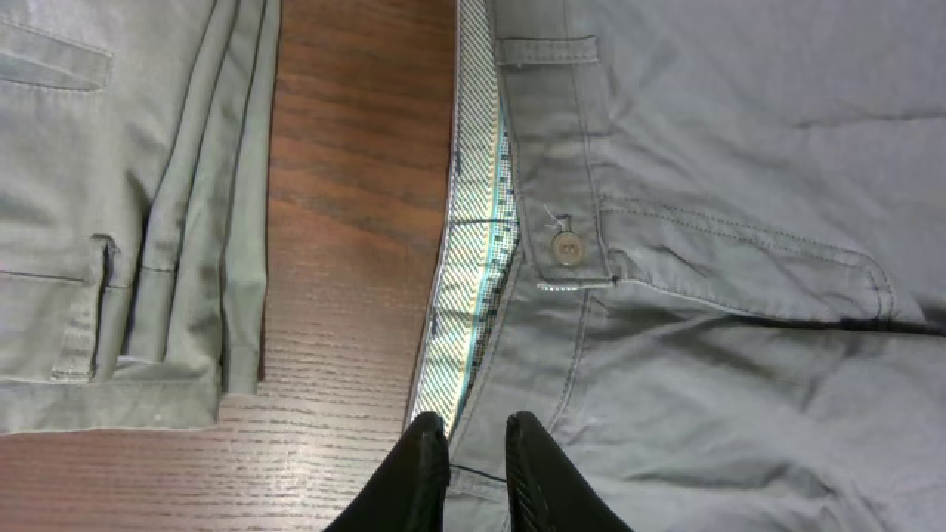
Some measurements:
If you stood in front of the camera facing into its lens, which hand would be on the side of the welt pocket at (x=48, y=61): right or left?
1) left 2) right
2) right
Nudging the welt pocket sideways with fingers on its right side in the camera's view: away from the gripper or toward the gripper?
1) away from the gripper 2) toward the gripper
1) away from the gripper
